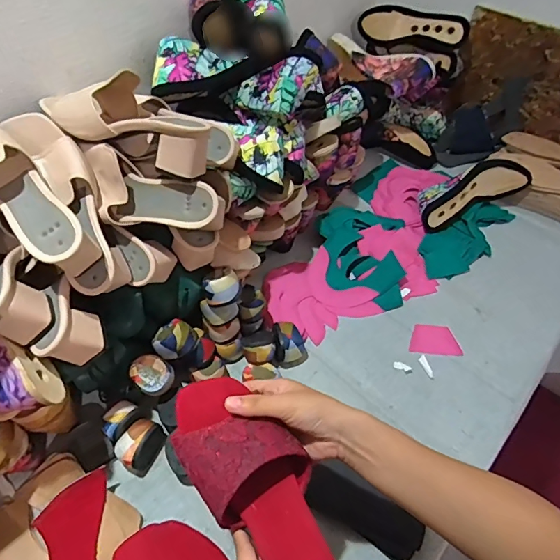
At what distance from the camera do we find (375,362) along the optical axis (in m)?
0.692

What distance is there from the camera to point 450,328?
72.8cm

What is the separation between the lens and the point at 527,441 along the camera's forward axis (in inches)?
62.63

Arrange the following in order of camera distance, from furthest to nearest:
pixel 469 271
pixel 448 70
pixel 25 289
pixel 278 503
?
pixel 448 70 > pixel 469 271 > pixel 25 289 > pixel 278 503

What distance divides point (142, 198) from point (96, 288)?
0.127 metres

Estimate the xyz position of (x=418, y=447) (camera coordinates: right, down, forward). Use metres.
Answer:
(0.122, 0.147, 0.385)

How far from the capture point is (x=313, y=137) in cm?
72.8

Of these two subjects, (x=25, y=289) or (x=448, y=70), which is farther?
(x=448, y=70)

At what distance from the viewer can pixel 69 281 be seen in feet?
1.675

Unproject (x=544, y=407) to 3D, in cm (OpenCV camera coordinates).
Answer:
(89.8, 43.2, 149.2)

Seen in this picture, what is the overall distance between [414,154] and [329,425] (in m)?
0.769

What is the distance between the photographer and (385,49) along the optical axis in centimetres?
104.5

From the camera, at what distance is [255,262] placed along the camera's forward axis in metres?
0.706

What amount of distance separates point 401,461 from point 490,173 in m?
0.703

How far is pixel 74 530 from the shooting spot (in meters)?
0.532

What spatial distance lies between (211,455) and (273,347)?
0.962 feet

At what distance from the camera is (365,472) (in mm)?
386

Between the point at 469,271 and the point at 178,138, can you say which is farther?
the point at 469,271

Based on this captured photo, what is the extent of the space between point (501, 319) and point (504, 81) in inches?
22.54

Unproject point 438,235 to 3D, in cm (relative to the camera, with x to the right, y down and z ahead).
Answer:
(30.3, -8.6, 84.1)

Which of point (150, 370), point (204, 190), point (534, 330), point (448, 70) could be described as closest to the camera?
point (204, 190)

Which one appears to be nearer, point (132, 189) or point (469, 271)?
point (132, 189)

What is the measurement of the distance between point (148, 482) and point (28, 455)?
152 millimetres
